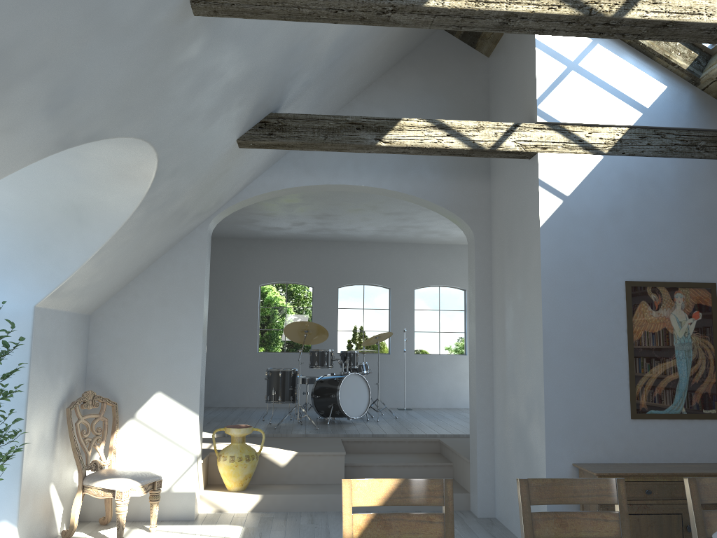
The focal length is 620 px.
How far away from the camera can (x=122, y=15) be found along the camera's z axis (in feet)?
8.43

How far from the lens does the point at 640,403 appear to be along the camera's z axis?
15.4ft

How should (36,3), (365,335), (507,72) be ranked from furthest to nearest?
(365,335)
(507,72)
(36,3)

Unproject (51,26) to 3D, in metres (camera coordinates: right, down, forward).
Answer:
(-1.15, -0.91, 2.32)

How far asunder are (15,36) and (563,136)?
3945 mm

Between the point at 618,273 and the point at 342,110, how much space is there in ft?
9.85

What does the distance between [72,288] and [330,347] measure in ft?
21.4

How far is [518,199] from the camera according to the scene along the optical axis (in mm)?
5325

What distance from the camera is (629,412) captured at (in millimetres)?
4691

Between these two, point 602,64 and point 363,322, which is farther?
point 363,322

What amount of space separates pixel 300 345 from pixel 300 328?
2.63 meters

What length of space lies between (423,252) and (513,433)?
623cm

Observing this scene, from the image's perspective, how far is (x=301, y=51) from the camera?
4.23 m

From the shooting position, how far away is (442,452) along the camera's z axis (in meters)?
7.29

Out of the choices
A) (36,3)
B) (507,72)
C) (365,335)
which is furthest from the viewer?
(365,335)

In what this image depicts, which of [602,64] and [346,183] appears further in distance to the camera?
[346,183]

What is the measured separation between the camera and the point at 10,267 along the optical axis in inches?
178

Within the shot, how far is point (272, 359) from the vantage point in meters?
10.8

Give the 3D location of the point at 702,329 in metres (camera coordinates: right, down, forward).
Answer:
(2.67, 0.47, 4.82)

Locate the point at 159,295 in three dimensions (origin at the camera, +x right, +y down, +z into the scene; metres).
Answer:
(-1.84, 0.25, 5.76)

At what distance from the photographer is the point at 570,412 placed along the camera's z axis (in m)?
4.65

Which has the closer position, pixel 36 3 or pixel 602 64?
pixel 36 3

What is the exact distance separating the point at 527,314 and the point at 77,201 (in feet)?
11.5
